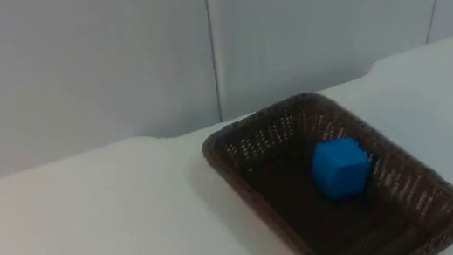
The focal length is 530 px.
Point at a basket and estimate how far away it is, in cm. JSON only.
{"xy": [363, 242], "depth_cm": 60.7}
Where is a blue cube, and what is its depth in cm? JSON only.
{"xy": [340, 163], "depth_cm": 62.2}
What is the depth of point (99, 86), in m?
0.689
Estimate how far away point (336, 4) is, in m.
0.789
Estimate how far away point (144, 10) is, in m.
0.653
